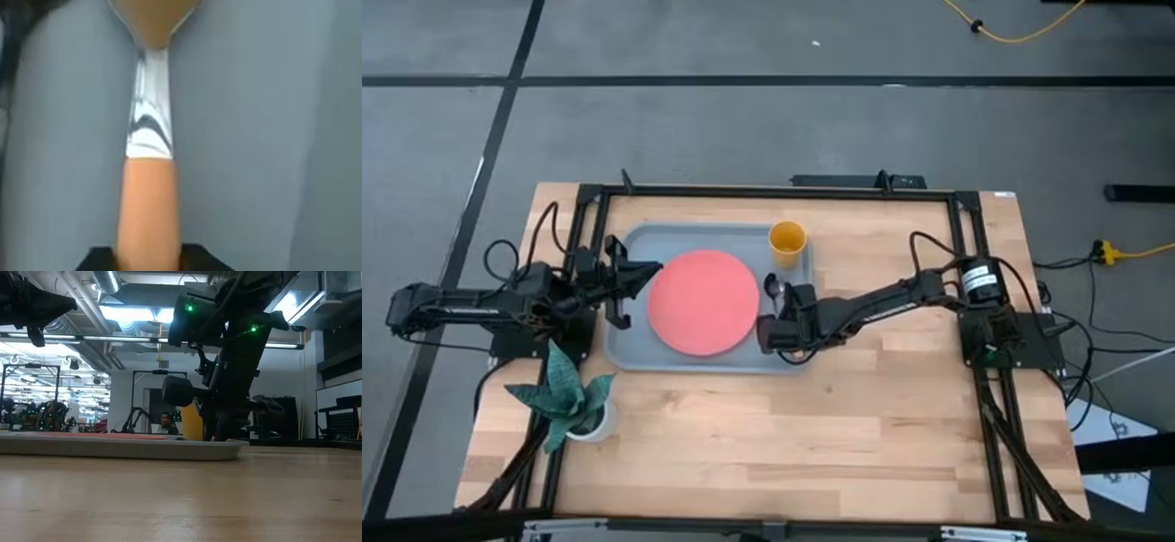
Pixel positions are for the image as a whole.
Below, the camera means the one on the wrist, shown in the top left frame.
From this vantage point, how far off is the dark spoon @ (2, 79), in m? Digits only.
0.125
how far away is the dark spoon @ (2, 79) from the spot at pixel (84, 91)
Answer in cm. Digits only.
2.0
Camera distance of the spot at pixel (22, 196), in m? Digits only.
0.120
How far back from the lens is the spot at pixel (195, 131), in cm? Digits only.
12.4
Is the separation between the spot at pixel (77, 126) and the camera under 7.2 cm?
no
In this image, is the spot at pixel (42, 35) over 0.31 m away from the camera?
no
